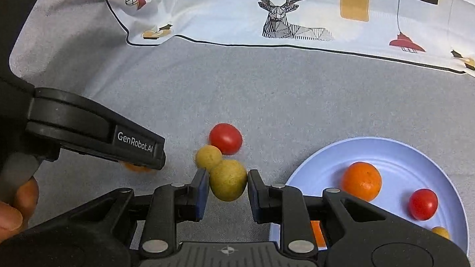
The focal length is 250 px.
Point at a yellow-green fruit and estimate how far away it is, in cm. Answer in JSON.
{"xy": [228, 179], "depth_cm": 13.1}
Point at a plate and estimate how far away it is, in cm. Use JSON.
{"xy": [406, 170], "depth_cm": 20.7}
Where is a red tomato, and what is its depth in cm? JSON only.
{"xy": [423, 200], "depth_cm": 16.9}
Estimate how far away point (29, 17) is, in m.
0.233
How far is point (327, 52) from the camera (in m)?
0.364
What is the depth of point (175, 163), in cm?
25.6
